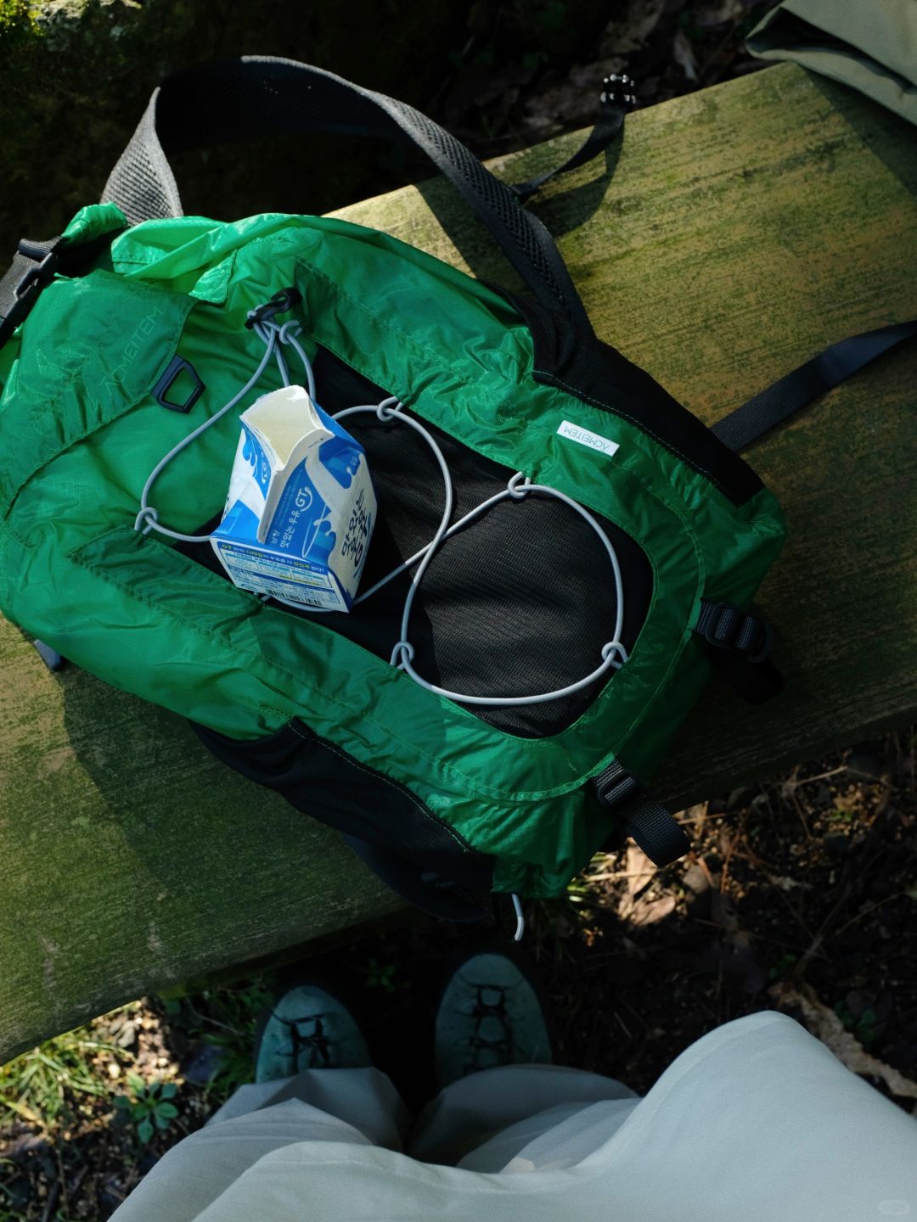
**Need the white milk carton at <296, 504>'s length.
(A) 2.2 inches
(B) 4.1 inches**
B

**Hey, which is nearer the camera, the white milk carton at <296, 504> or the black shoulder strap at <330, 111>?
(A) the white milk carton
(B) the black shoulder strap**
A

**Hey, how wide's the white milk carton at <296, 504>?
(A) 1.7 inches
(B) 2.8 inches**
B

